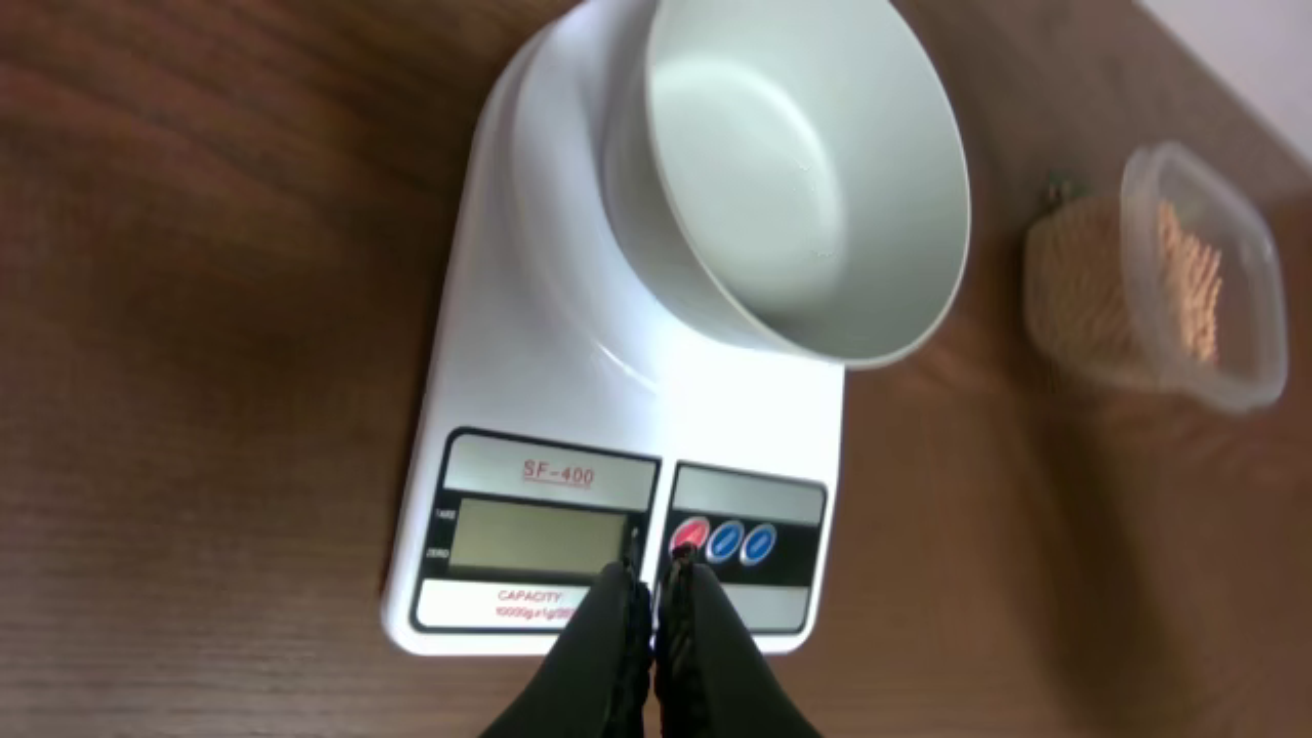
Measure the width of the display from the image.
Answer: 1.8cm
What is the longest measurement of the display?
(1) 1.3cm
(2) 5.0cm
(3) 2.5cm
Answer: 2
Say the depth of the scale.
(1) 11.2cm
(2) 69.5cm
(3) 37.8cm
(4) 20.6cm
Answer: 4
How far is the display @ (513, 536) to the scale @ (622, 437)?
(1) 2.0cm
(2) 4.3cm
Answer: 2
